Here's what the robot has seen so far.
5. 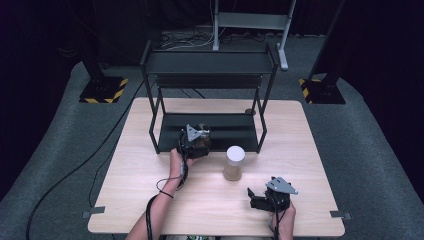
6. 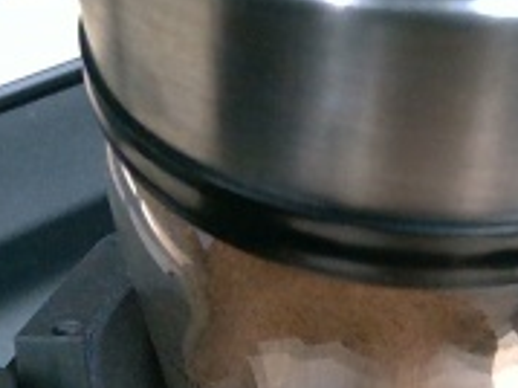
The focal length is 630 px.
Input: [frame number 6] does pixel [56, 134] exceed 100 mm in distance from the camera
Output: Yes
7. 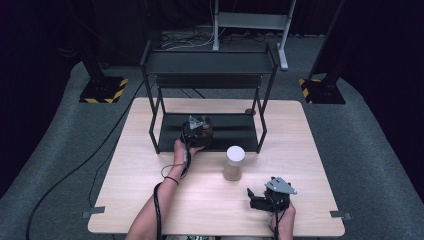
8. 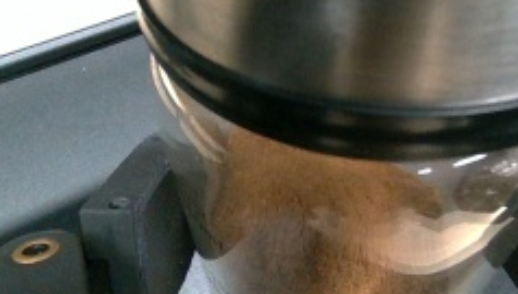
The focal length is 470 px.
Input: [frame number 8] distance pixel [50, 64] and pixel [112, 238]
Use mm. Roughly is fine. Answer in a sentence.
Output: Measured in 3D, the distance from pixel [50, 64] to pixel [112, 238] is 121 mm.
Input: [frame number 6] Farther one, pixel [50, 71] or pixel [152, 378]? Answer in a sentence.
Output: Of pixel [50, 71] and pixel [152, 378], the camera is farther from pixel [50, 71].
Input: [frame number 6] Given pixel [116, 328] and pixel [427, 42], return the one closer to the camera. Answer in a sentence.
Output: Between pixel [116, 328] and pixel [427, 42], the one more in the foreground is pixel [427, 42].
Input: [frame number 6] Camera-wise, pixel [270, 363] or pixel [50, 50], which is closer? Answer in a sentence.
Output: Comparing how far pixel [270, 363] and pixel [50, 50] are from the camera, the nearer is pixel [270, 363].
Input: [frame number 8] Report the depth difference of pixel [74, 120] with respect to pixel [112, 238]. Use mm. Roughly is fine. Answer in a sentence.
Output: Pixel [74, 120] is farther from the camera than pixel [112, 238] by 83 mm.
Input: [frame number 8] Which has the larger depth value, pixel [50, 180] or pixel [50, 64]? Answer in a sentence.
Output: Between pixel [50, 64] and pixel [50, 180], the one that lies farther from the camera is pixel [50, 64].
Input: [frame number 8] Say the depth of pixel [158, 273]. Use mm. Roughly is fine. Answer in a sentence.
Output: The scene depth at pixel [158, 273] is 81 mm.
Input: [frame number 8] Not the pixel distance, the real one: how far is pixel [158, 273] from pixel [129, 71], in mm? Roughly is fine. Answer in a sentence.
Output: The real-world distance between pixel [158, 273] and pixel [129, 71] is approximately 109 mm.
